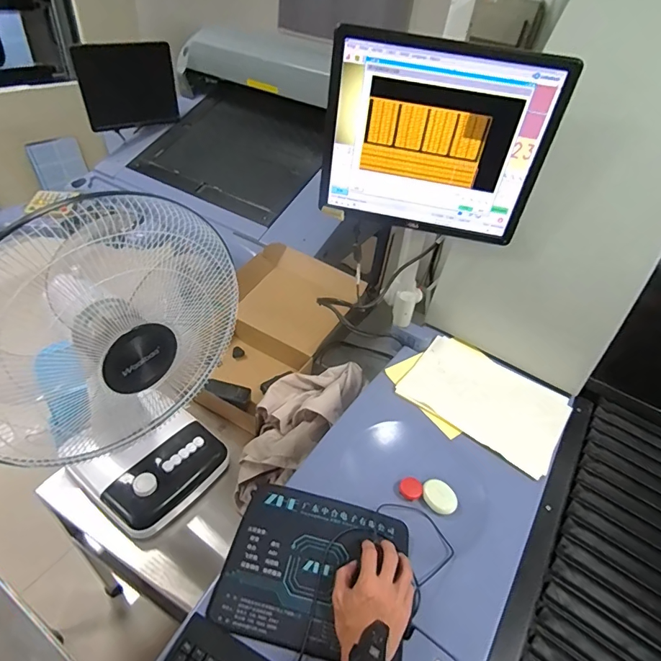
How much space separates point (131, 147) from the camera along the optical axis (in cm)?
191.1

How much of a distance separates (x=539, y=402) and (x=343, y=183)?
23.78 inches

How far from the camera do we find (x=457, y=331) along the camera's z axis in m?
1.017

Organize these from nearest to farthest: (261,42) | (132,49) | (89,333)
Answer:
(89,333) < (132,49) < (261,42)

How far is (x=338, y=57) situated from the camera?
0.679m

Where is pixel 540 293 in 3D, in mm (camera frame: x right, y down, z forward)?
(435, -77, 882)

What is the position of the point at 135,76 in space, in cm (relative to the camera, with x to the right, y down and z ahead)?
(-78.6, -102.0, 170.9)

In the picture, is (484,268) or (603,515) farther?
(484,268)

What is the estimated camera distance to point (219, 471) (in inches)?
38.13

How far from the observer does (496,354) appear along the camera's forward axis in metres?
0.980

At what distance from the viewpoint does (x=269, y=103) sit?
1.824 m

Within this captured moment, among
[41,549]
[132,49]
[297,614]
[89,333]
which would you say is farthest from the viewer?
[132,49]

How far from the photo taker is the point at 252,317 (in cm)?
130.5

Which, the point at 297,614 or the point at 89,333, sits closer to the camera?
the point at 297,614

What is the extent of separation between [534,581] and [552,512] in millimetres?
128

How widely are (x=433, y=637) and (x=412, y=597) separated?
0.059m

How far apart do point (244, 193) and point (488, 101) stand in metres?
1.223

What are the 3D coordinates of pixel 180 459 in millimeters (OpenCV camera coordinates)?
(-330, 284, 934)

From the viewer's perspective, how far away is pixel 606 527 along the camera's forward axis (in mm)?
704

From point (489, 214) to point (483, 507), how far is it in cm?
51.3

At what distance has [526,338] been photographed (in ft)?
3.048

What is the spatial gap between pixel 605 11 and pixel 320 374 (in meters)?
0.956

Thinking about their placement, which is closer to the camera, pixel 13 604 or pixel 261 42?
pixel 13 604
